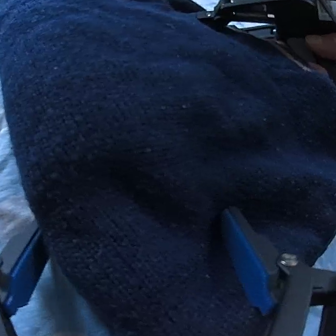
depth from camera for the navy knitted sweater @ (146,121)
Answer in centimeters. About 10.0 cm.
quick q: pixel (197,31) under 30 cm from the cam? Yes.
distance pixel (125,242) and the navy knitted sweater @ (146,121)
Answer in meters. About 0.049 m.
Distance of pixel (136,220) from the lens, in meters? About 0.093 m.
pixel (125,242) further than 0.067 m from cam Yes.
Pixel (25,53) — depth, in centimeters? About 10.1 cm.
